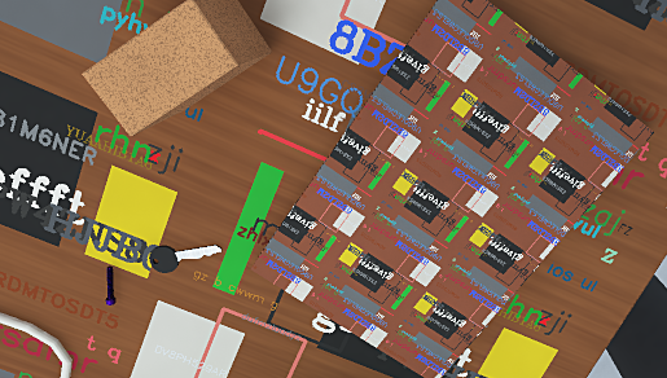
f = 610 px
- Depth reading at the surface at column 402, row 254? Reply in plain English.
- About 39.4 cm from the camera.
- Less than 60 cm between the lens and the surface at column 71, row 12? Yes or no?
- yes
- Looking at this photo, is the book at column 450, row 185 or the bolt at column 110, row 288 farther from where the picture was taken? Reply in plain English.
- That's the bolt.
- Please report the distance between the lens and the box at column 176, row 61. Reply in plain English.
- The box at column 176, row 61 sits about 30.7 cm away.
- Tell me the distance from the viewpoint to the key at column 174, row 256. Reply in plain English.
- It's roughly 42.5 cm from the lens.
